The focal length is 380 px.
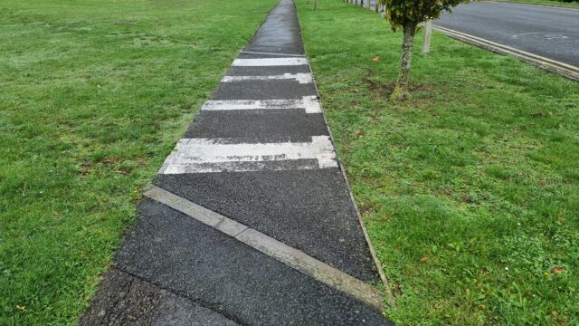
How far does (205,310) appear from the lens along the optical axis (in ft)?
8.52

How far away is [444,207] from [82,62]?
986cm

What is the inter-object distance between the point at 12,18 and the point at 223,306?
22.2m

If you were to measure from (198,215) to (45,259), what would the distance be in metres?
1.26

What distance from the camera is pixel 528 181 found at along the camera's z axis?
4.01 metres

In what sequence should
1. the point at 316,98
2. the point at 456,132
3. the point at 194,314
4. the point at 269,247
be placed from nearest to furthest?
the point at 194,314, the point at 269,247, the point at 456,132, the point at 316,98

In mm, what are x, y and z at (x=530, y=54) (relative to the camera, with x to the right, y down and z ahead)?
(5815, -2607, 9164)

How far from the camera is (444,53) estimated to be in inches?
388

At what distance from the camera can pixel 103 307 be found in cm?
264

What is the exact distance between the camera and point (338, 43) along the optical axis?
37.6ft

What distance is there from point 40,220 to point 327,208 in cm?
267

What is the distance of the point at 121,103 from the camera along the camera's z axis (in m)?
6.74

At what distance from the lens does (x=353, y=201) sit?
3.82m

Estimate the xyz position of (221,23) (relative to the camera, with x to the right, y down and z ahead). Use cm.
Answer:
(-299, -613, 1666)

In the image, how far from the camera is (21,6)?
76.8ft

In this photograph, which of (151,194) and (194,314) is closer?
(194,314)

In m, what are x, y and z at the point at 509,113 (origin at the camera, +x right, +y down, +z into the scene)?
(3.36, -0.75, 5.80)

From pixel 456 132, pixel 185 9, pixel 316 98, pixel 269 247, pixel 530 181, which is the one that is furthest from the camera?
pixel 185 9

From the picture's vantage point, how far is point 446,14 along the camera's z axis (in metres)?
19.3

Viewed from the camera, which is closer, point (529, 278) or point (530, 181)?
point (529, 278)

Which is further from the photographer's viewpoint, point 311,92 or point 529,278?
point 311,92

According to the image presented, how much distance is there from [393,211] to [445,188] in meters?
0.76

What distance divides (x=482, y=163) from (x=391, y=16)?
3.03 metres
